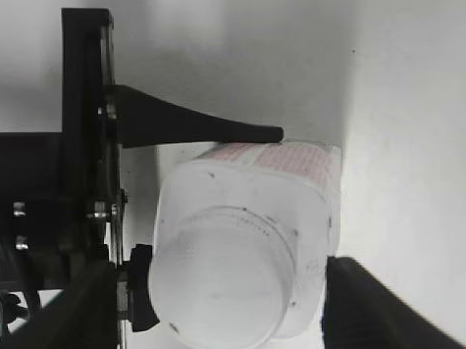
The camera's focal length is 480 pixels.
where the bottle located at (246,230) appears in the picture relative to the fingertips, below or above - above
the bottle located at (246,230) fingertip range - 1.7 cm
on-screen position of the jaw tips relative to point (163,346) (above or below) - above
